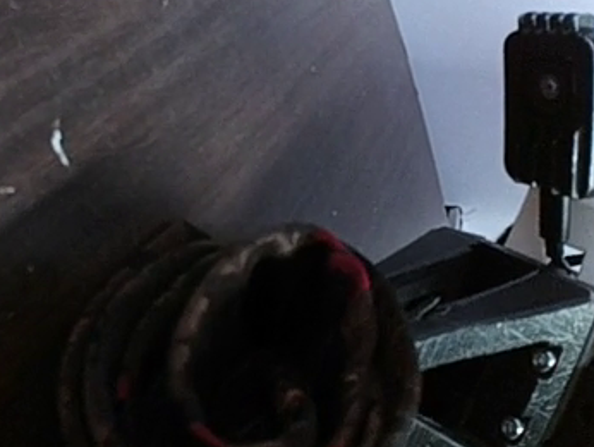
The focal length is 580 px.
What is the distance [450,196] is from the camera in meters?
0.593

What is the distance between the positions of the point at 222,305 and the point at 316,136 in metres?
0.149

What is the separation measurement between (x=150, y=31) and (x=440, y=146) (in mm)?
464

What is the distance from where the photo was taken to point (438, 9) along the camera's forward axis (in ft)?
1.611

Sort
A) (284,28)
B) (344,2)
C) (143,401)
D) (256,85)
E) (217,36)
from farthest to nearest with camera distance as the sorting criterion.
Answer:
(344,2)
(284,28)
(256,85)
(217,36)
(143,401)

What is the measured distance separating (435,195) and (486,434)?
1.100 ft

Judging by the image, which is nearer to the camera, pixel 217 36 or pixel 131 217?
pixel 131 217

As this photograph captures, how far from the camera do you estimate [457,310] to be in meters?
0.141

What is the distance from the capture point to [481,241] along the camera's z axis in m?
0.186

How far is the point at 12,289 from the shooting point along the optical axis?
0.087m

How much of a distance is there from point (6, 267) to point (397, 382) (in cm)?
6.4

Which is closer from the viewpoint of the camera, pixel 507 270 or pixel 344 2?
pixel 507 270

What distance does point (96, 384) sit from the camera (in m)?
0.075

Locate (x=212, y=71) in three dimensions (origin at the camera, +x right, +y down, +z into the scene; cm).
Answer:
(-2.4, -4.3, 15.8)

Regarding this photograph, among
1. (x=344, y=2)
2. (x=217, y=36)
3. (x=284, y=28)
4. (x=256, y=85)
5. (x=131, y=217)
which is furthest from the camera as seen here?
(x=344, y=2)

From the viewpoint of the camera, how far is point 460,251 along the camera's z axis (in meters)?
0.180

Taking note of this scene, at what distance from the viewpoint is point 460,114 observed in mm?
537

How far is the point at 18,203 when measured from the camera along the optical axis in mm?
90

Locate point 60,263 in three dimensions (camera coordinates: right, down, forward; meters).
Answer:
(-0.042, 0.008, 0.098)

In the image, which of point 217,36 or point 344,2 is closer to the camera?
point 217,36

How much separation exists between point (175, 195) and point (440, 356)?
0.074 metres

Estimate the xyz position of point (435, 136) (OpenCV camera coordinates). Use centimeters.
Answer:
(13.7, -8.3, 55.3)
